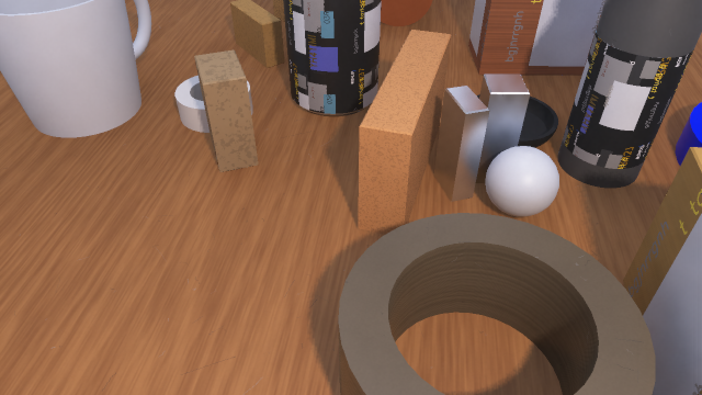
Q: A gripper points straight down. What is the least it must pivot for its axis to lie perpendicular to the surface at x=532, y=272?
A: 90 degrees
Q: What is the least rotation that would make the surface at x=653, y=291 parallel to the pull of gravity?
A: 0 degrees
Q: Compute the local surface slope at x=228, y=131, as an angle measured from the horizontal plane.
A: 90 degrees
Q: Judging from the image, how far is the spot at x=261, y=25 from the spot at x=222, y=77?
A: 0.136m
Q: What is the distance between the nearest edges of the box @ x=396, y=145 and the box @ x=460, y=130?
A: 0.006m
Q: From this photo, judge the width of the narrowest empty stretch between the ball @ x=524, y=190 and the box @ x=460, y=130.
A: 0.005m
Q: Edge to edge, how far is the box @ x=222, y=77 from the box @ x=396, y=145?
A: 0.078m
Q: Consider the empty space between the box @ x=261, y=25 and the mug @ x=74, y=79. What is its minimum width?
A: 0.069m
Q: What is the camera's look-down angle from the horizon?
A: 41 degrees
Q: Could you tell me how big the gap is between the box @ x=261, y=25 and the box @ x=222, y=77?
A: 0.097m
